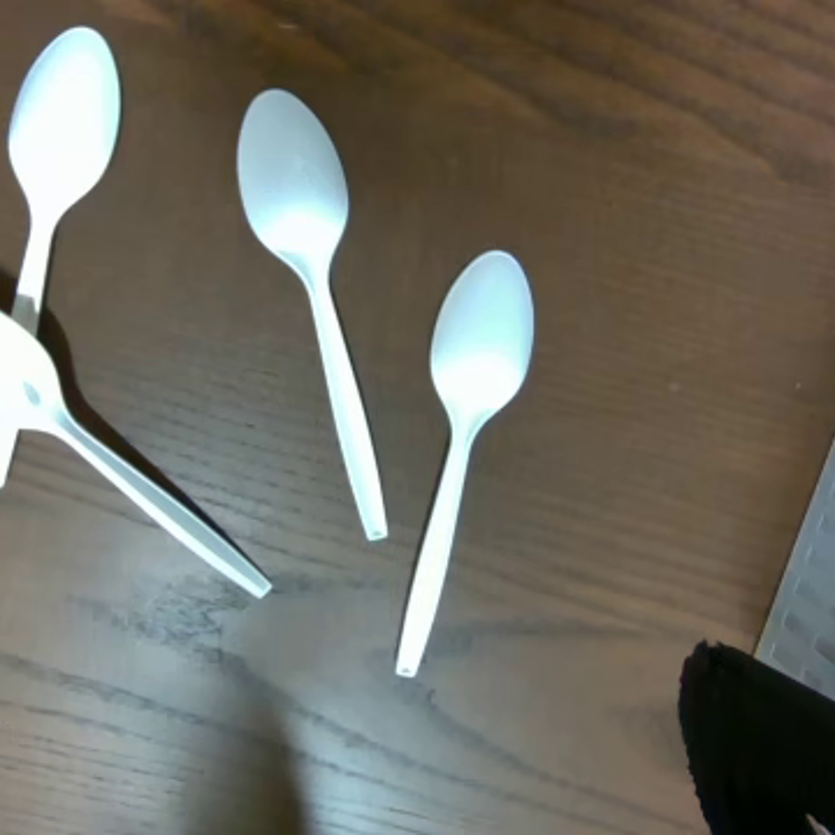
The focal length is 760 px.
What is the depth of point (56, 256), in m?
0.27
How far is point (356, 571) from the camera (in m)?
0.30
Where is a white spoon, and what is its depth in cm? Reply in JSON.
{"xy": [293, 182], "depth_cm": 26.6}
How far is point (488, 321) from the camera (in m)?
0.28
